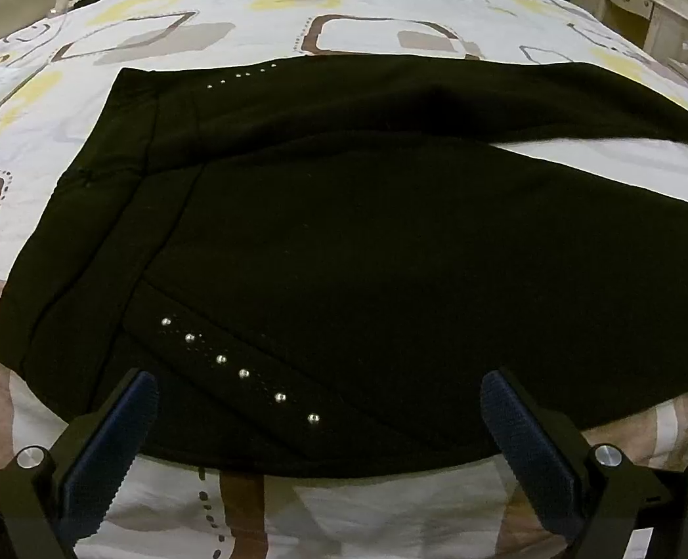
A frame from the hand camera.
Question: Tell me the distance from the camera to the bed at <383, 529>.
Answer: 163 millimetres

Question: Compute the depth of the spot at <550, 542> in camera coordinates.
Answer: 158 millimetres

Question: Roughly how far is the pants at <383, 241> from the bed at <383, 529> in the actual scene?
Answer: 149 millimetres

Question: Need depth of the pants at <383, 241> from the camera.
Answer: 217 millimetres

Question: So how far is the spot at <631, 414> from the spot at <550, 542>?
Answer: 78 millimetres

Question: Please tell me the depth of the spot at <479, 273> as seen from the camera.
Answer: 207 millimetres

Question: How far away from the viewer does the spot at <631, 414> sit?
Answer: 162 millimetres

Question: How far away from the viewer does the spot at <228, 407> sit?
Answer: 151 millimetres

